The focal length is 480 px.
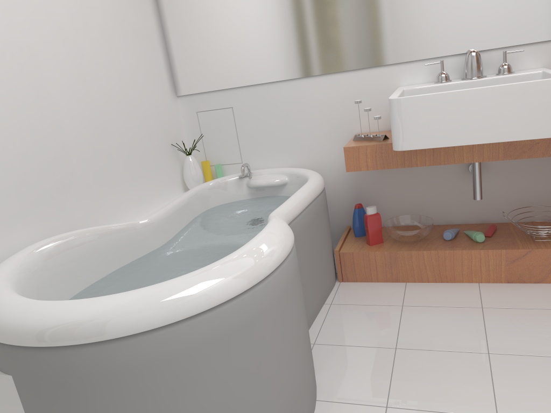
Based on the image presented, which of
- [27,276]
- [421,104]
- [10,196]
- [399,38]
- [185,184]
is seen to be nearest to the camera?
[27,276]

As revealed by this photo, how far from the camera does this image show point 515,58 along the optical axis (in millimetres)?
2229

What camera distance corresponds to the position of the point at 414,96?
191 centimetres

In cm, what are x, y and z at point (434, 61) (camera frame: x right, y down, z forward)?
(78, -71, 234)

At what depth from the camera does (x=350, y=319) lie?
6.97 feet

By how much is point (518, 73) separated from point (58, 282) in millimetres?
2097

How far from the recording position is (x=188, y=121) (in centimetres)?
288

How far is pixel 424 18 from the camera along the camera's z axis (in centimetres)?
229

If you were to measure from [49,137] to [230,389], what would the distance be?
1288mm

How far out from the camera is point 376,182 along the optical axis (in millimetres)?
2627

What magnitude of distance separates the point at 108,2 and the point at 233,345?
1855 mm

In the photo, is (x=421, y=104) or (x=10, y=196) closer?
(x=10, y=196)

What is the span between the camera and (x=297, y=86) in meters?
2.60

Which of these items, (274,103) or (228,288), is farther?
(274,103)

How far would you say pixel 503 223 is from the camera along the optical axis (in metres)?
2.47

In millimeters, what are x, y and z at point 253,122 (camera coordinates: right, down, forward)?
(-128, -485, 2746)

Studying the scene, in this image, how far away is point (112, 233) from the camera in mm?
1956

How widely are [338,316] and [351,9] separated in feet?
4.93

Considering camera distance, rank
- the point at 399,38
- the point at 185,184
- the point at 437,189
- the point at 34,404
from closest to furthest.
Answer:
1. the point at 34,404
2. the point at 399,38
3. the point at 437,189
4. the point at 185,184

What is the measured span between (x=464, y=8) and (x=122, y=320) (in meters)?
2.05

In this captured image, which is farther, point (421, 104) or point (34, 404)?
point (421, 104)

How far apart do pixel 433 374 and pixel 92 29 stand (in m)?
2.04

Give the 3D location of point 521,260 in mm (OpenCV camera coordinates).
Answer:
(1115, 242, 2160)
